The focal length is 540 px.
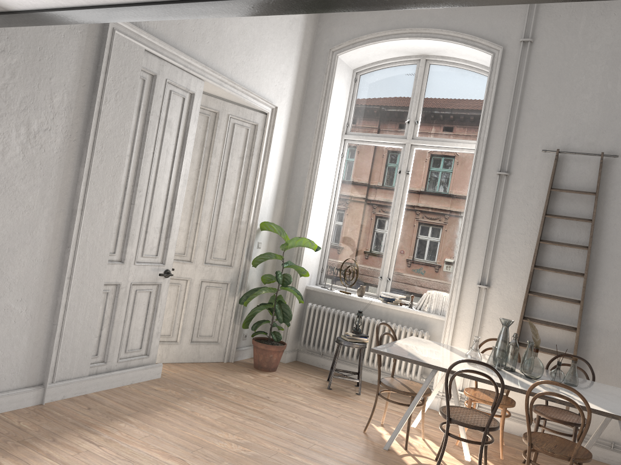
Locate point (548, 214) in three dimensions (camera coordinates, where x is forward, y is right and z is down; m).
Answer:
(5.19, 2.30, -0.22)

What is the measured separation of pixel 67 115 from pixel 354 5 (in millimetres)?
2610

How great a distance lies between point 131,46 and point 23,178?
1.37 metres

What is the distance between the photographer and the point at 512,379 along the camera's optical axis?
3.95 meters

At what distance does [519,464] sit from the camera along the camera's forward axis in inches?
175

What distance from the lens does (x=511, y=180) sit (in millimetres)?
5411

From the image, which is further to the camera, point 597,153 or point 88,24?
point 597,153

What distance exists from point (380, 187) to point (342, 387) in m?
2.42

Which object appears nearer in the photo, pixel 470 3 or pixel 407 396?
pixel 470 3

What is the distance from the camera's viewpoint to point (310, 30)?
649cm

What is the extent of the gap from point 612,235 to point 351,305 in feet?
9.32

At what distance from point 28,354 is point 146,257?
1.26 m

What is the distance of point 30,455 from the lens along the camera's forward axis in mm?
3185

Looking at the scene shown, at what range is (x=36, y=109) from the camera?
3.60 meters

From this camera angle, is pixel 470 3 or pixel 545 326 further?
pixel 545 326

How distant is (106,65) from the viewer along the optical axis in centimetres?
402

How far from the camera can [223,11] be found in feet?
7.50

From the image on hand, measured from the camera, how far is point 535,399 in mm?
3554

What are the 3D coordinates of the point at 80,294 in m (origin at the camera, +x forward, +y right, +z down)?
(4.15, -1.77, 0.44)

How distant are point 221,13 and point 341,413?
12.3 feet

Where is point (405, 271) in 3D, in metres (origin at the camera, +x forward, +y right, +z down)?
(6.37, 1.12, 0.41)

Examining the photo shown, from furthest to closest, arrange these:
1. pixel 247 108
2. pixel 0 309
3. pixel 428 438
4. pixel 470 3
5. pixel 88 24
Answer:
1. pixel 247 108
2. pixel 428 438
3. pixel 88 24
4. pixel 0 309
5. pixel 470 3

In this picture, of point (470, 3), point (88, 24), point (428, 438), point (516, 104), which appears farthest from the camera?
point (516, 104)
